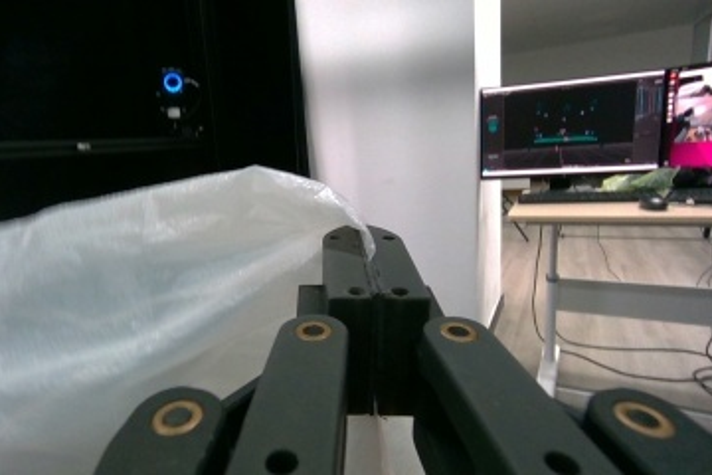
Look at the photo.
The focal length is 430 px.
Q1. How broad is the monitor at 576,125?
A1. around 33.8 centimeters

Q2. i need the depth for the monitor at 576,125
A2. around 157.5 centimeters

